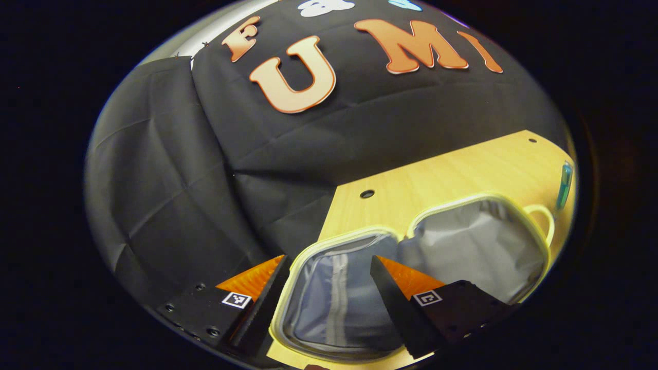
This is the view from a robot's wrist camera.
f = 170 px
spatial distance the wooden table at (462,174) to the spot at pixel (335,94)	55.8 centimetres
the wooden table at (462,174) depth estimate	44.1 centimetres
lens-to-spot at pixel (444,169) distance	52.6 centimetres
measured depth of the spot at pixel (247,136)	64.7 centimetres
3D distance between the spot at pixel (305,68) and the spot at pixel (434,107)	50.7 centimetres
